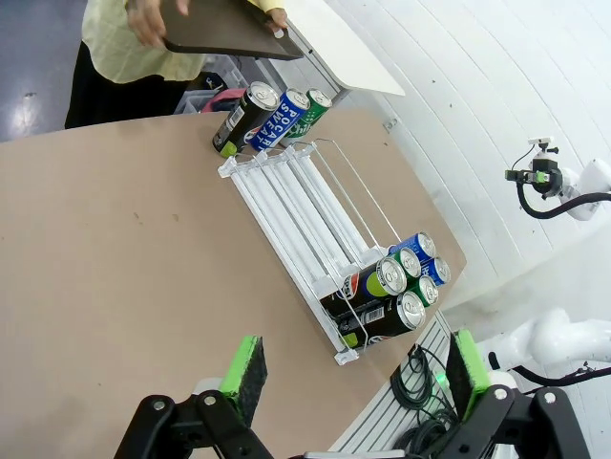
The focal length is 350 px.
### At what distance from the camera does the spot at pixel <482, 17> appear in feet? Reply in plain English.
I'd say 4.9 ft.

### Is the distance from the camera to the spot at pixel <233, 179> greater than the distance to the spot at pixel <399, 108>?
no

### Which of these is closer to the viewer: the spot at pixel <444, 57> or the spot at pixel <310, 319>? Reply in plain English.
Should be the spot at pixel <310, 319>.

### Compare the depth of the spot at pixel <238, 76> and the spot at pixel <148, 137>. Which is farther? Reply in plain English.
The spot at pixel <238, 76>, it's more distant.

